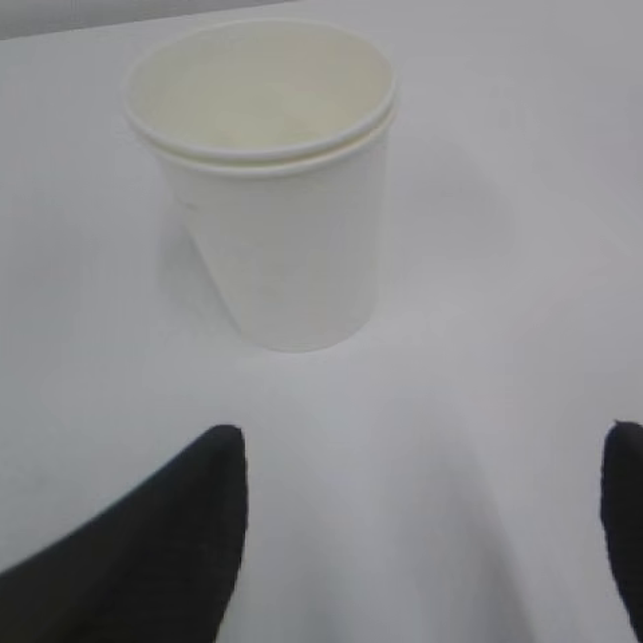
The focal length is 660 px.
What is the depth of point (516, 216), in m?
0.28
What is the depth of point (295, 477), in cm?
19.2
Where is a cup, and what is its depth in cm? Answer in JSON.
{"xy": [261, 117], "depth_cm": 21.2}
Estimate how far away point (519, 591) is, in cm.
17.0
